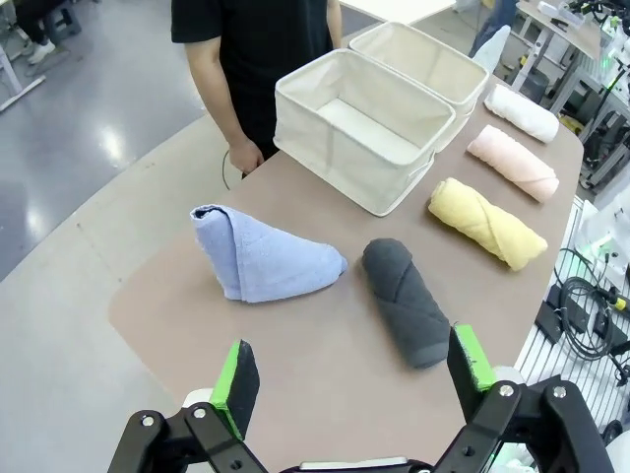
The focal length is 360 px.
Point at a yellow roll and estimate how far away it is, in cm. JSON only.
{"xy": [487, 222], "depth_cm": 58.4}
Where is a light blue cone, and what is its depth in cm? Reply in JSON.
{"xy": [264, 258], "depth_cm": 45.2}
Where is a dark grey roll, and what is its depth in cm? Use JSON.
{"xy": [406, 301], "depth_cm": 49.7}
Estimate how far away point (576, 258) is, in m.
0.832
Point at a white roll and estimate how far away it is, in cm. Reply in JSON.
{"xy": [521, 110], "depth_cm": 78.0}
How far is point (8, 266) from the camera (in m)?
1.378
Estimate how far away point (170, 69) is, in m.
2.169
